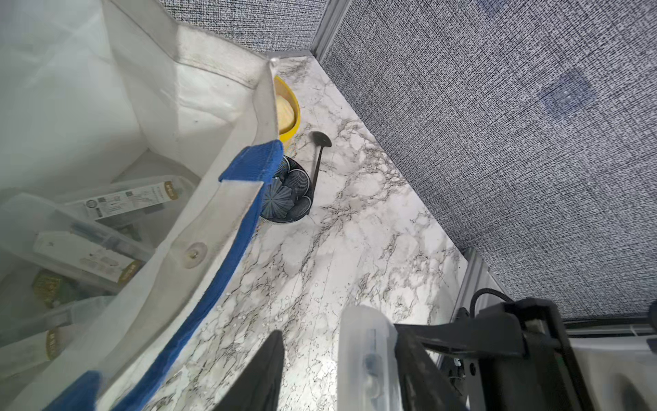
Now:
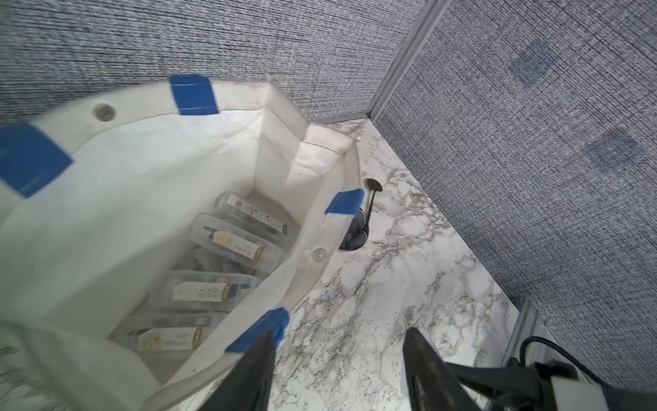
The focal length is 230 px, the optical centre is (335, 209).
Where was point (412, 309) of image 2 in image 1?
[366, 277]
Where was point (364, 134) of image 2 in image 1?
[308, 76]
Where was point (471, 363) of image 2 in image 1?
[425, 321]
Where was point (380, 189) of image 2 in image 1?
[329, 144]
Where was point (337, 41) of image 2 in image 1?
out of view
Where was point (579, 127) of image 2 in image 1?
[538, 67]
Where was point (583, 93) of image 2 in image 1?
[547, 25]
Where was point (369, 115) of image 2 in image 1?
[314, 53]
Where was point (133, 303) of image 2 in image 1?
out of view
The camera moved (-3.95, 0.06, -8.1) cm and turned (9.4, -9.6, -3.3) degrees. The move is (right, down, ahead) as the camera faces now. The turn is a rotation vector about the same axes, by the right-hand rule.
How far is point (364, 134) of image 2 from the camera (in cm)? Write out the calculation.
Same point in image 1: (308, 76)
Lens distortion: small, but non-square pixels can throw off triangulation
Estimated depth ≈ 71.5 cm
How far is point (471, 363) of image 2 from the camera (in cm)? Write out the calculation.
Same point in image 1: (425, 321)
Lens distortion: small, but non-square pixels can throw off triangulation
Estimated depth ≈ 48.0 cm
